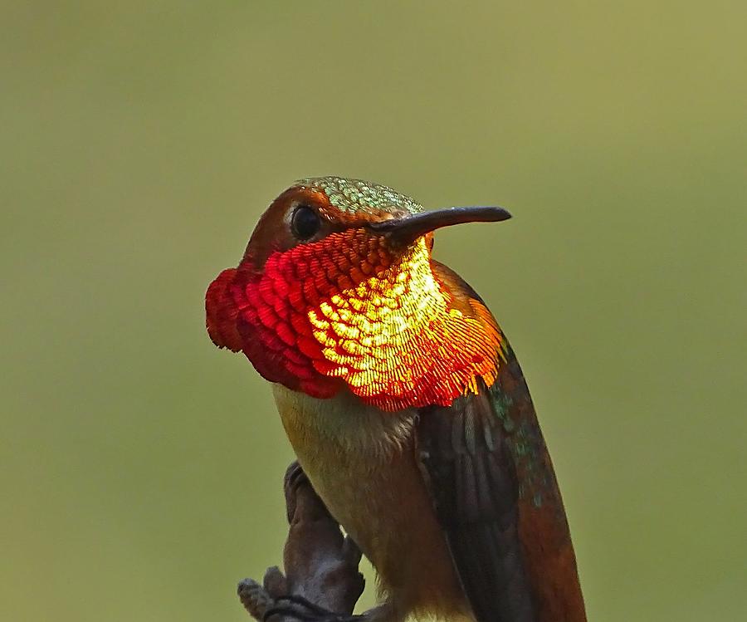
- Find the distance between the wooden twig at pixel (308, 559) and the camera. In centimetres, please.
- 16.3 centimetres
